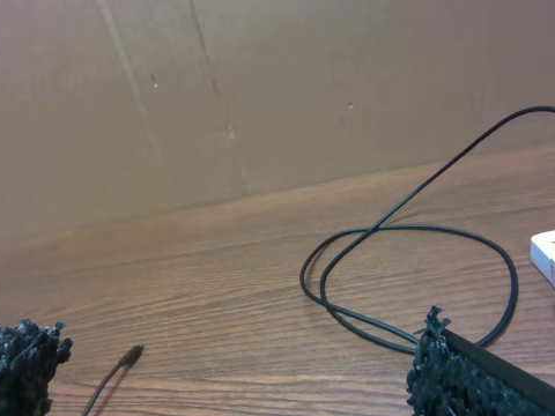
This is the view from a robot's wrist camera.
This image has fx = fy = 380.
Tell me the distance between the camera and the spot at (150, 317).
A: 1.539 m
B: 0.646 m
C: 0.997 m
D: 0.418 m
D: 0.418 m
Is it the spot at (287, 339) or the spot at (215, 62) that's farther from the camera?
A: the spot at (287, 339)
B: the spot at (215, 62)
B: the spot at (215, 62)
Estimate the real-world distance between the spot at (88, 355) and the spot at (409, 240).
A: 0.229 m
B: 0.374 m
B: 0.374 m
camera to the spot at (28, 185) distance pls
A: 1.302 m
B: 0.706 m
B: 0.706 m
